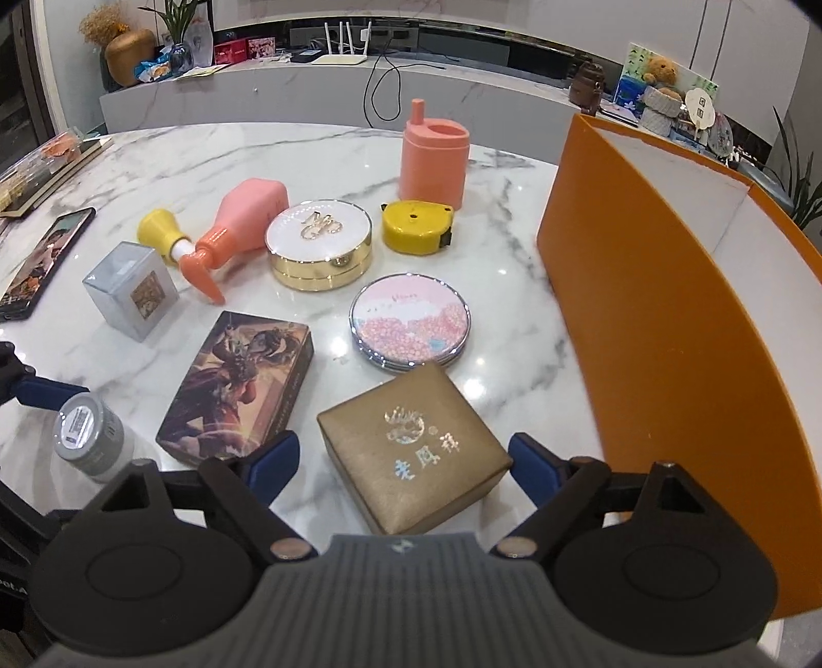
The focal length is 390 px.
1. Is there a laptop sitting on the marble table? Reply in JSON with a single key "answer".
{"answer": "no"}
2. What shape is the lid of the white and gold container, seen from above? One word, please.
Round
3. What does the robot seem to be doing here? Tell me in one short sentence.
It seems to be gripping a small gold-brown box on a table of assorted items.
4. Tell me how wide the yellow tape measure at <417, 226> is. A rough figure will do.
5 cm
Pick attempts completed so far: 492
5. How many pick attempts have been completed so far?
492 pick attempts
